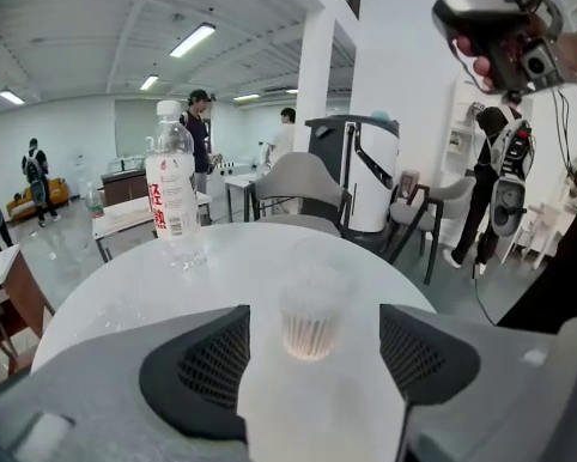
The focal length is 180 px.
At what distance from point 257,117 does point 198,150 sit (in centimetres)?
484.6

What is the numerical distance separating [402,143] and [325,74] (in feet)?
4.377

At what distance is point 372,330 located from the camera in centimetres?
17.5

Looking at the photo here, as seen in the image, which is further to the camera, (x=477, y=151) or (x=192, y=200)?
(x=477, y=151)

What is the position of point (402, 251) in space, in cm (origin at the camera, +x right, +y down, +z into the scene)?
(105.6, 21.2, 147.0)

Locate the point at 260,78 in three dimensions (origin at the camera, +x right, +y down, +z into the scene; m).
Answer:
(-0.938, -4.164, 4.071)

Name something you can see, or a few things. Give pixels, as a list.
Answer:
- cotton swab container [311, 317]
- water bottle [174, 202]

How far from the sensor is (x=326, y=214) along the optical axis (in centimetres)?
140.9

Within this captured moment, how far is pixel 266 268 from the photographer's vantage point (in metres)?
0.276

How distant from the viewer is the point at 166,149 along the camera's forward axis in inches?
7.60

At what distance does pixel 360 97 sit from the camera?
2.076 meters

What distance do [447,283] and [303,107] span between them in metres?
2.136

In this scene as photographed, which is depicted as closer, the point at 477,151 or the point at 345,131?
the point at 345,131

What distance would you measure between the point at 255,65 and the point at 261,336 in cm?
504.1

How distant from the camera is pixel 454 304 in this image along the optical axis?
876 mm

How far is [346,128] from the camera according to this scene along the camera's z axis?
1.095m

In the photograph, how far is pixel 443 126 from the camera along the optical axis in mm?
1494

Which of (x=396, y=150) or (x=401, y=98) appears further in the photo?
(x=401, y=98)
